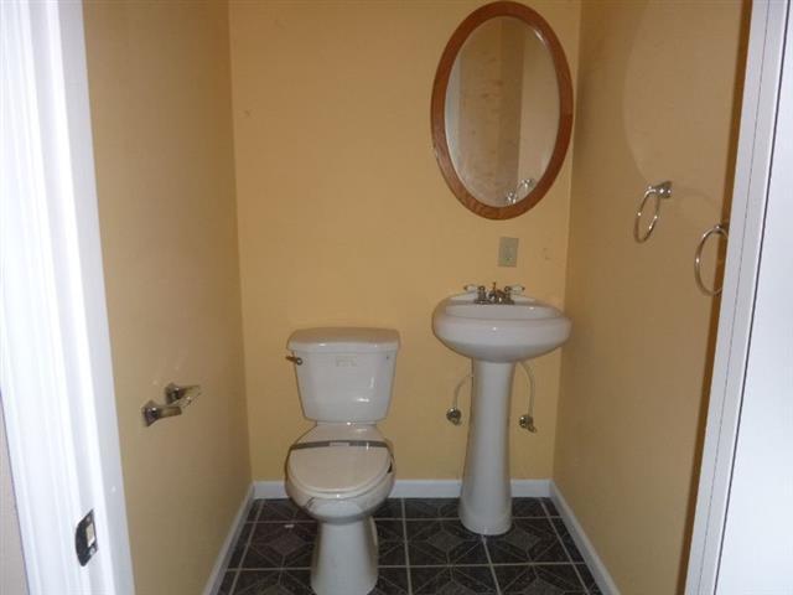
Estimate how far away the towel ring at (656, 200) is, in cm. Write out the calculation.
Edges: (667, 180), (637, 242)
Actual span ≈ 18.5 cm
Span in the image = √((667 − 637)² + (242 − 180)²) = 69 px
Focal length ≈ 570 px
Distance from the camera = focal length × actual span ÷ span in the image = 570 × 18.5 ÷ 69 = 152.8 cm
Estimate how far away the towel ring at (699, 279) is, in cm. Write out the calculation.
Edges: (717, 223), (708, 296)
Actual span ≈ 15.9 cm
Span in the image = √((717 − 708)² + (296 − 223)²) = 74 px
Distance from the camera = focal length × actual span ÷ span in the image = 570 × 15.9 ÷ 74 = 122.5 cm
